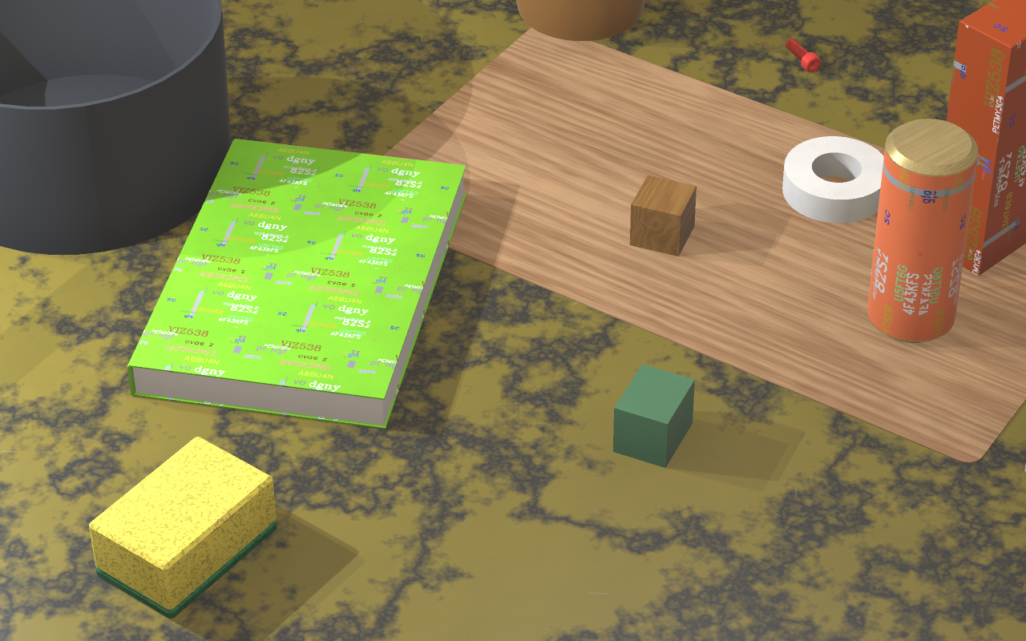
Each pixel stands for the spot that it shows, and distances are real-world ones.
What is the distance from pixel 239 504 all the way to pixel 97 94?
0.45 m

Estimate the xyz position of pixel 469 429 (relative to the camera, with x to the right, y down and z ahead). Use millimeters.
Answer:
(-25, 64, 1506)

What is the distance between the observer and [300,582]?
1.42 m

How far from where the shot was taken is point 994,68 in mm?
1513

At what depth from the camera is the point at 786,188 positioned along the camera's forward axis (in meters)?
1.66

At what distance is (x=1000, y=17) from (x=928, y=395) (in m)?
0.23

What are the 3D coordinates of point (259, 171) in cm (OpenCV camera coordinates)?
(-16.2, -9.5, 165.5)

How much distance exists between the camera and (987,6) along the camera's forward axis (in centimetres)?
152.8

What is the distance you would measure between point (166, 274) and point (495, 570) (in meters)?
0.33

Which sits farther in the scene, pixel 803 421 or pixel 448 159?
pixel 448 159

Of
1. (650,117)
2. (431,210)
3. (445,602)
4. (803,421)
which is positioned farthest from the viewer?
(650,117)

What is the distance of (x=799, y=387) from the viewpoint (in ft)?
5.02

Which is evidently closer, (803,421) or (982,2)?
(803,421)

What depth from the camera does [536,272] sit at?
63.54 inches

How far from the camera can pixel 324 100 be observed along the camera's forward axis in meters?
1.75

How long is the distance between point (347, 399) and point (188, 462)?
114 mm

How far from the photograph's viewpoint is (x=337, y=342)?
60.16 inches

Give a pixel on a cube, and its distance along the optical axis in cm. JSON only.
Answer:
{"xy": [663, 215], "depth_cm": 160.8}
